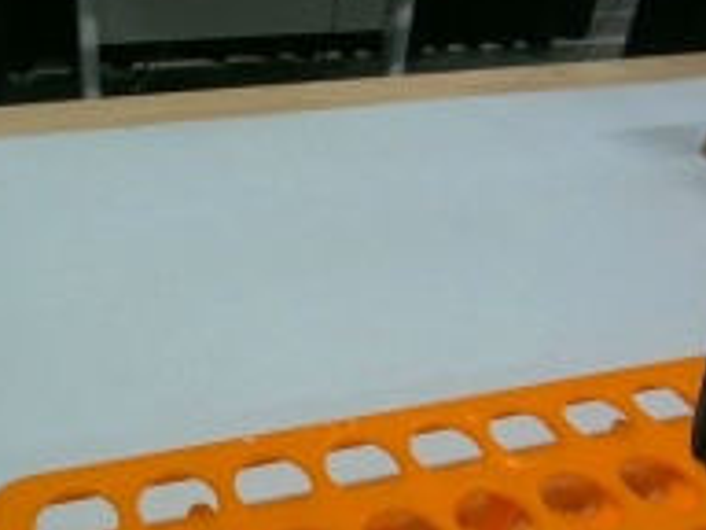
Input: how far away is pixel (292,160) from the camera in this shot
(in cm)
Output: 44.7
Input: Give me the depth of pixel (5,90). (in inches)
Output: 65.0
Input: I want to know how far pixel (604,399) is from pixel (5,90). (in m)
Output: 1.695
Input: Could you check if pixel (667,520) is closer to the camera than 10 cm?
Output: no
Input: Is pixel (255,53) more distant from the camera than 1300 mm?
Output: yes
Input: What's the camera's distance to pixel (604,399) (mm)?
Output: 229
